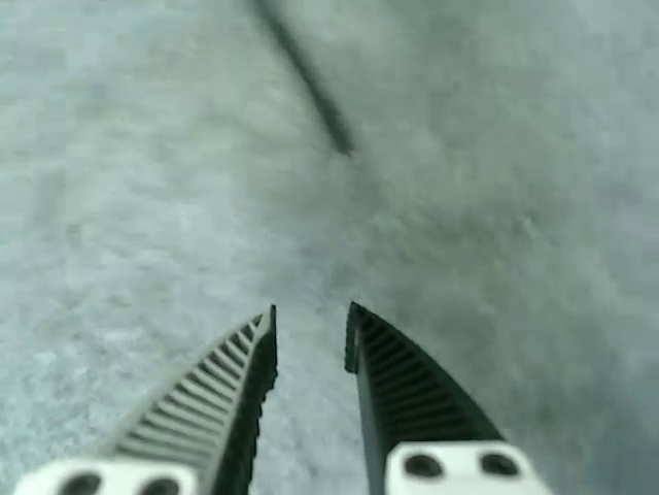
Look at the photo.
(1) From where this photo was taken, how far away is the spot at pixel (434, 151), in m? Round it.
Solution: 0.14m
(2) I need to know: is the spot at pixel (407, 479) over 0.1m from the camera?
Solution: no
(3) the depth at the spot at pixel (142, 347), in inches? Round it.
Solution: 6in
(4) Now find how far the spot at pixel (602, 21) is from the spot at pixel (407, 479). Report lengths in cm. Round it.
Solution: 13cm
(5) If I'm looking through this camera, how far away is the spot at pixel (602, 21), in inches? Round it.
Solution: 5in
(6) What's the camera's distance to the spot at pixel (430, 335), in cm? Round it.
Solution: 14cm
